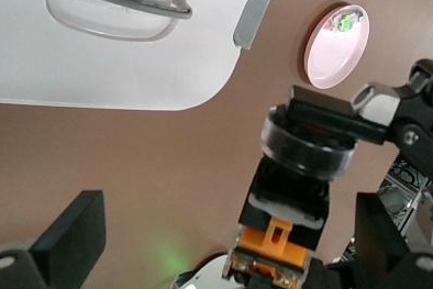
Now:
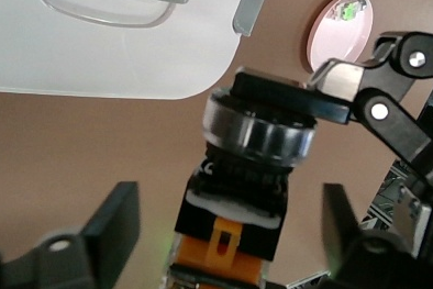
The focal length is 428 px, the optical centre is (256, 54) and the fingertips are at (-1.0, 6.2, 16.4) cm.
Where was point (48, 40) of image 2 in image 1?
[55, 53]
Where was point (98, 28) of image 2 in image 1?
[103, 41]
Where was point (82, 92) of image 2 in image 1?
[85, 104]
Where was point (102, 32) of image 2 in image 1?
[107, 45]
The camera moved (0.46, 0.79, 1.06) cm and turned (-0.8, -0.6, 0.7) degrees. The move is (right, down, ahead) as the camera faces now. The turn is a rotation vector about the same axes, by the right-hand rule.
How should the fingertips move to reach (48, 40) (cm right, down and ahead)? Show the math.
Same point in image 1: (55, 53)
Lens distortion: small
With the camera's turn undone = (55, 53) rotated by (0.8, 0.6, -0.7) degrees = (60, 49)
Parallax in x = 60 − 48 = 12 px
Pixels from centre = 60 − 256 = -196 px
Depth = (focal length × move right − pixels from centre × move ahead) ÷ parallax = (428 × 0.46 − (-196) × 1.06) ÷ 12 = (196.88 − (-207.76)) ÷ 12 = 404.64 ÷ 12 = 33.7 cm
Right of the camera = (x − centre x) × depth ÷ focal length = (48 − 256) × 33.7 ÷ 428 = -16.4 cm
Down from the camera = (y − centre y) × depth ÷ focal length = (40 − 54) × 33.7 ÷ 428 = -1.1 cm
From the fingertips = (right, down, depth) − fingertips = (-16.4, -1.1, 33.7) − (-1.0, 6.2, 16.4) = (-15.4, -7.3, 17.3) cm
Would closing now pinch that exact spot? no
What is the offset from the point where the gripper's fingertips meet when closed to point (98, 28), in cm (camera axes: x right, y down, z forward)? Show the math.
Same point in image 1: (103, 41)
Lens distortion: small
With the camera's turn undone = (103, 41) rotated by (0.8, 0.6, -0.7) degrees = (108, 37)
Parallax in x = 108 − 98 = 10 px
Pixels from centre = 108 − 256 = -148 px
Depth = (focal length × move right − pixels from centre × move ahead) ÷ parallax = (428 × 0.46 − (-148) × 1.06) ÷ 10 = (196.88 − (-156.88)) ÷ 10 = 353.76 ÷ 10 = 35.4 cm
Right of the camera = (x − centre x) × depth ÷ focal length = (98 − 256) × 35.4 ÷ 428 = -13.1 cm
Down from the camera = (y − centre y) × depth ÷ focal length = (28 − 54) × 35.4 ÷ 428 = -2.2 cm
From the fingertips = (right, down, depth) − fingertips = (-13.1, -2.2, 35.4) − (-1.0, 6.2, 16.4) = (-12.1, -8.4, 19.0) cm
Would closing now pinch that exact spot? no
